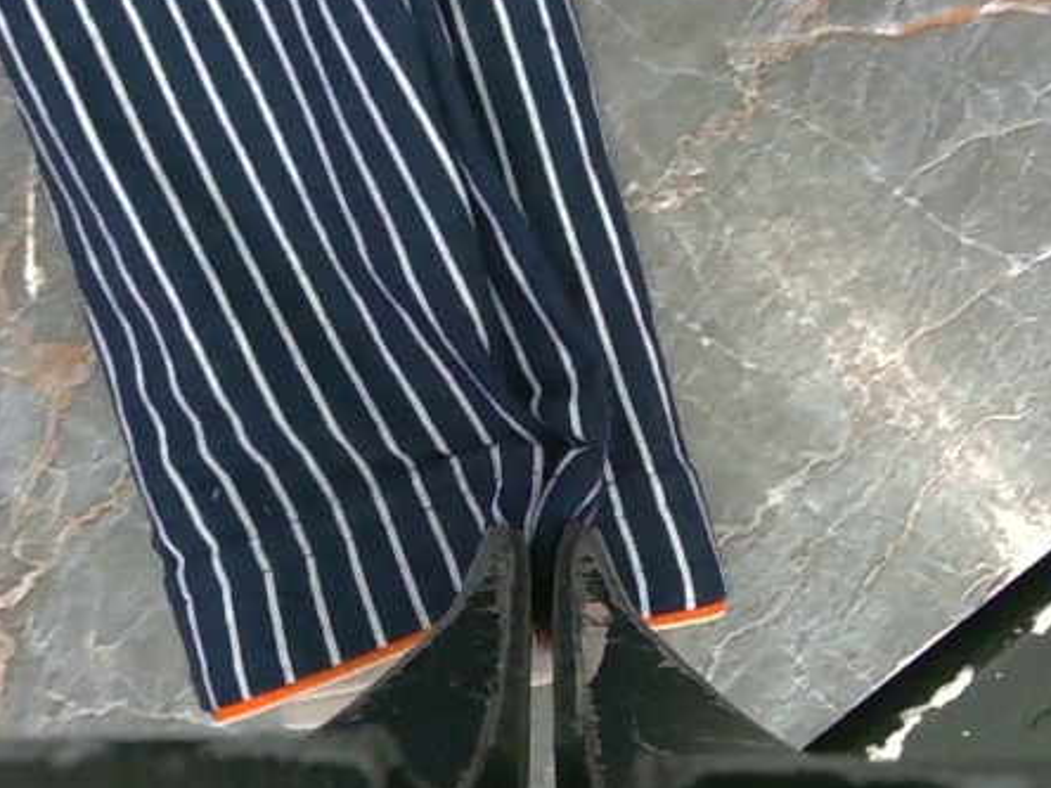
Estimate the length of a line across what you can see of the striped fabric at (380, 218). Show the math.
Real size ≈ 8.9 cm
Edges: (85, 297), (607, 159)
Size in the image = sqrt((607 - 85)^2 + (297 - 159)^2) = 540 px
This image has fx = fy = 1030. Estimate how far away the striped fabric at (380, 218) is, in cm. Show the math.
Depth = focal length * real size / size in the image = 1030 * 8.9 / 540 = 17.0 cm
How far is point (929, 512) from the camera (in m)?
0.175
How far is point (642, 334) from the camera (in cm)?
16.9
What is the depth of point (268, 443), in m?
0.166
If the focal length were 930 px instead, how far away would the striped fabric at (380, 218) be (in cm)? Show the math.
Depth = focal length * real size / size in the image = 930 * 8.9 / 540 = 15.3 cm
